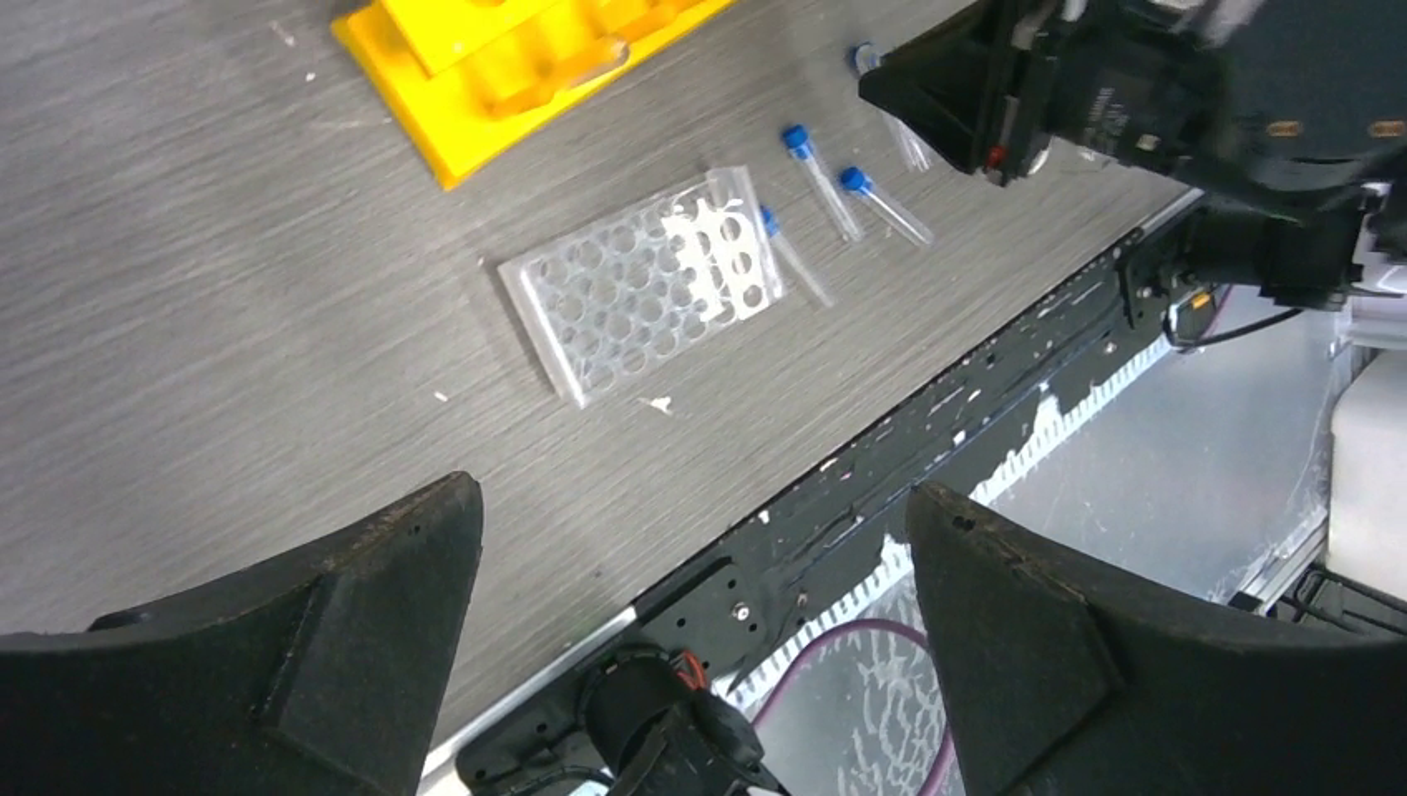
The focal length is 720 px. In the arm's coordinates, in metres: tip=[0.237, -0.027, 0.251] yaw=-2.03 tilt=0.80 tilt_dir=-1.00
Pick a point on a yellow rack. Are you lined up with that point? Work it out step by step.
Yellow rack: at (530, 48)
Going straight down, the gripper lands at: (472, 349)
Error right in the picture ≈ 0.030 m
Error up in the picture ≈ 0.139 m
Picture right, in the arm's axes = (cos(yaw), sin(yaw)) = (cos(-2.03), sin(-2.03)) = (-0.443, -0.896)
Picture up, in the arm's axes = (-sin(yaw), cos(yaw)) = (0.896, -0.443)
Move = error right * picture right + error up * picture up = 0.030 * (-0.443, -0.896) + 0.139 * (0.896, -0.443) = (0.111, -0.088) m
Target = tip + move = (0.237, -0.027) + (0.111, -0.088) = (0.348, -0.115) m
Distance to move = sqrt(0.111^2 + (-0.088)^2) = 0.142 m
Lined up (within 0.02 m)? 0.142 >= 0.02, so no
